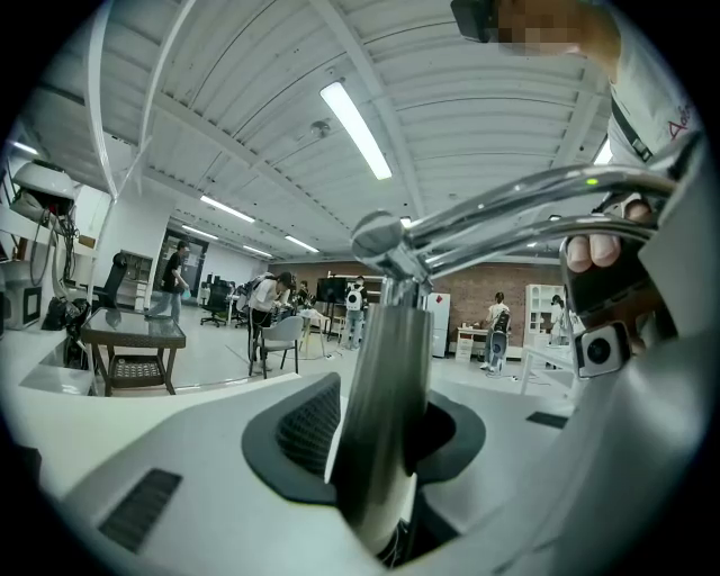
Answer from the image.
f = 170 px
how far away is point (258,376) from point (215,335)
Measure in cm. 191.5 cm.
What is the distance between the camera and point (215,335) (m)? 2.674 m.
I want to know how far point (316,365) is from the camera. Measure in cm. 237.5 cm.
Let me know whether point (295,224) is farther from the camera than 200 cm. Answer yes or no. Yes.
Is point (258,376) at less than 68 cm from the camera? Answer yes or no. No.
